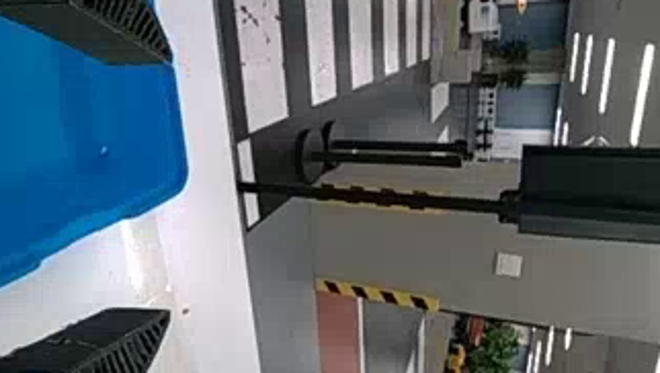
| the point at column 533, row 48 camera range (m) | 11.35 |
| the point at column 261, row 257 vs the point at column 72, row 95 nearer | point at column 72, row 95 |
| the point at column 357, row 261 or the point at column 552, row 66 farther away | point at column 552, row 66 |
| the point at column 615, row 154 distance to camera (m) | 1.47 |
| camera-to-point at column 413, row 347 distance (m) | 6.17 |
